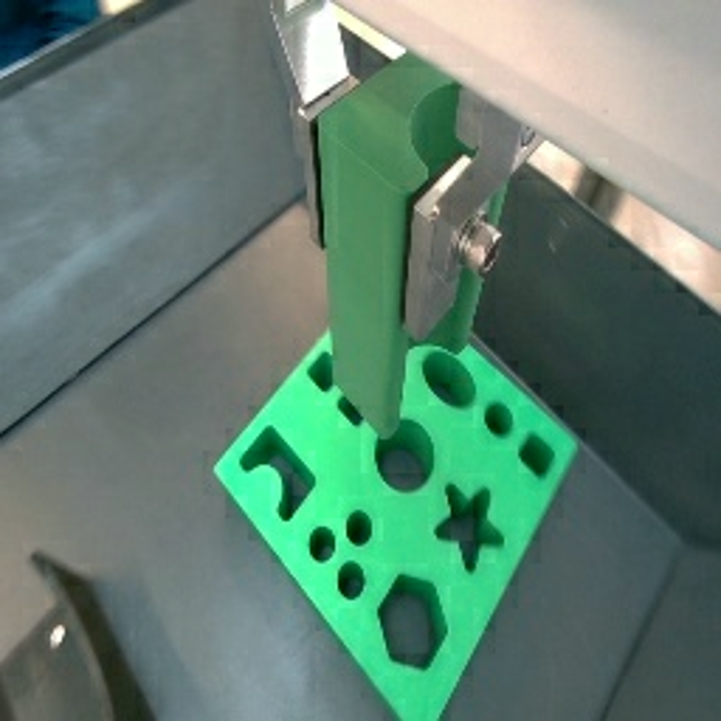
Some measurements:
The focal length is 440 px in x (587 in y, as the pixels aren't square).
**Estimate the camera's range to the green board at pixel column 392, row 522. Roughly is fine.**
14 inches

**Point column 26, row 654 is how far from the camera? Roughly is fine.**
14 inches

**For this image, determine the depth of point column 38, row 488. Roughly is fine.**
17 inches

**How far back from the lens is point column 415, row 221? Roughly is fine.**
4 inches

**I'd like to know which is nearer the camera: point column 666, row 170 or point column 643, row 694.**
Point column 666, row 170

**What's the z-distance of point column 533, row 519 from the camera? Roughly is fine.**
14 inches

